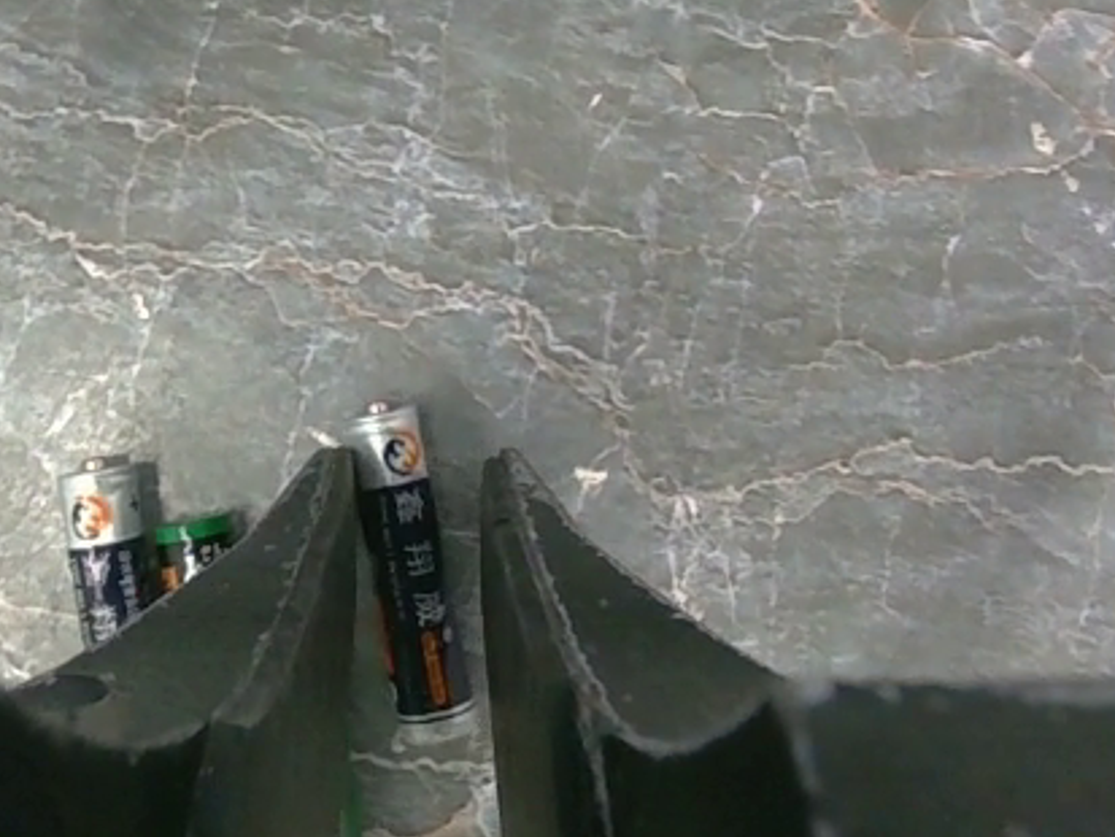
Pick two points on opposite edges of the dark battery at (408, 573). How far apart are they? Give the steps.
True size ≈ 4.1 cm
Edges: (377, 402), (435, 718)
Size in the image = sqrt((435 - 377)^2 + (718 - 402)^2) = 321 px
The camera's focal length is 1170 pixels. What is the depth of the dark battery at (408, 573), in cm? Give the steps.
Depth = focal length * true size / size in the image = 1170 * 4.1 / 321 = 14.9 cm
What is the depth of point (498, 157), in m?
0.158
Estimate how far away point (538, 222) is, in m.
0.158
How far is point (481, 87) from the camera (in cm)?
15.8
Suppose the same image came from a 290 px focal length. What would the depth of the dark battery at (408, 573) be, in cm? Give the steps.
Depth = focal length * true size / size in the image = 290 * 4.1 / 321 = 3.7 cm
